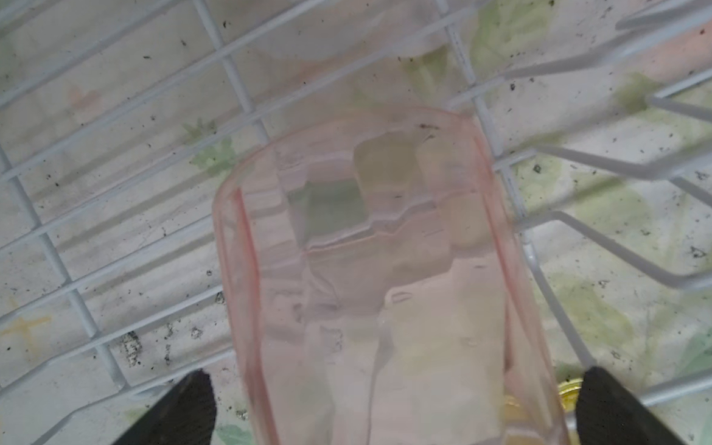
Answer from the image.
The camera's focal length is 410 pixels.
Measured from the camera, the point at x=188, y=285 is 0.212 meters away.
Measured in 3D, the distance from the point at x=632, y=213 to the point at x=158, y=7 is 0.217 meters.
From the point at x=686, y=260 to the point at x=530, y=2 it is 0.119 meters.
